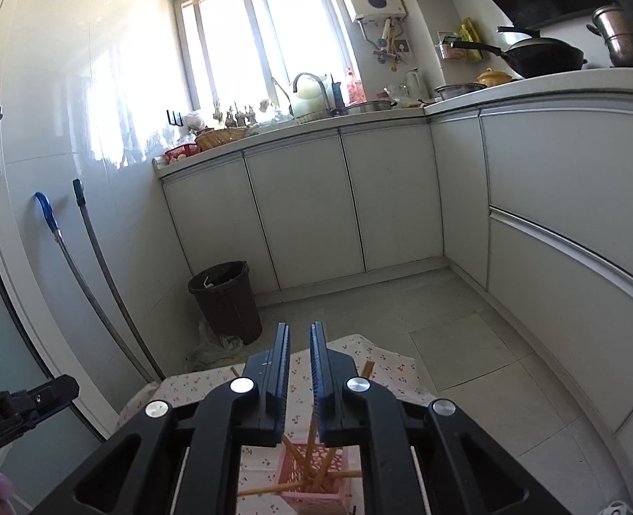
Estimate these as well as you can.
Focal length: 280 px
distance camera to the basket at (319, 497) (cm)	19.7
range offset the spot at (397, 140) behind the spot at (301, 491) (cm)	82.9
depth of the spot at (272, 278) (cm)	123.8
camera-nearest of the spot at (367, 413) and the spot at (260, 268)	spot at (367, 413)
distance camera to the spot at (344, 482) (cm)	21.0
